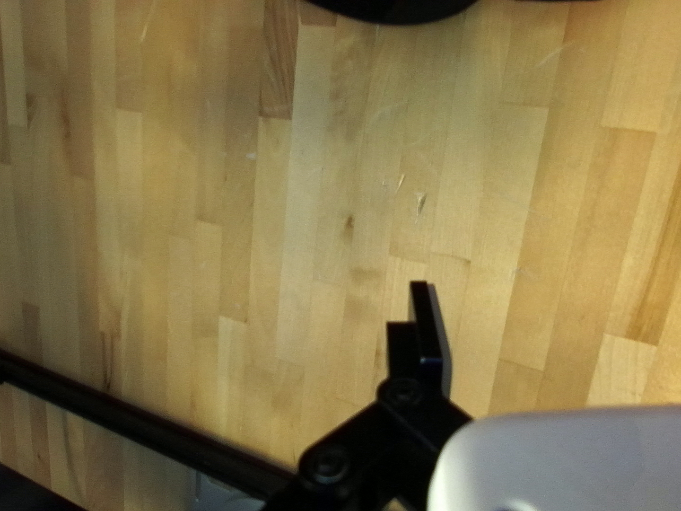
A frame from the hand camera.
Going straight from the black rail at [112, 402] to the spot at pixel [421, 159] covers 377 millimeters.
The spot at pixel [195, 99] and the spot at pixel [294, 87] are 88 millimeters apart.
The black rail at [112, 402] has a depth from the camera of 486 millimeters.
